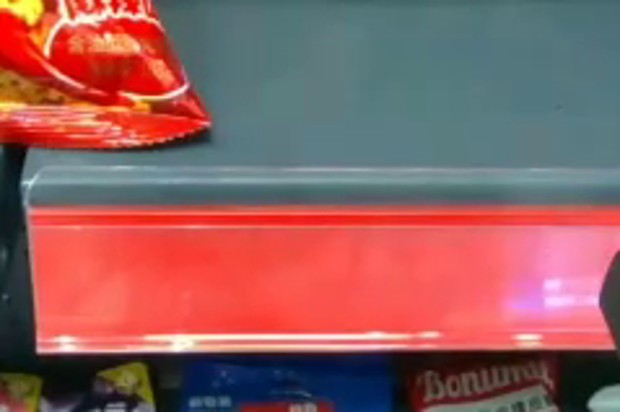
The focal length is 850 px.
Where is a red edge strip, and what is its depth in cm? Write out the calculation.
Pixel: (182, 281)
Opposite edges: (539, 208), (539, 348)
Span in pixels = 348 - 208 = 140 px
Actual span: about 3.4 cm
Distance from the camera = focal length * actual span / span in pixels = 850 * 3.4 / 140 = 20.6 cm
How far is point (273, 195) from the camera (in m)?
0.194
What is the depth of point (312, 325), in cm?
20.0
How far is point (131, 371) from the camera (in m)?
0.565
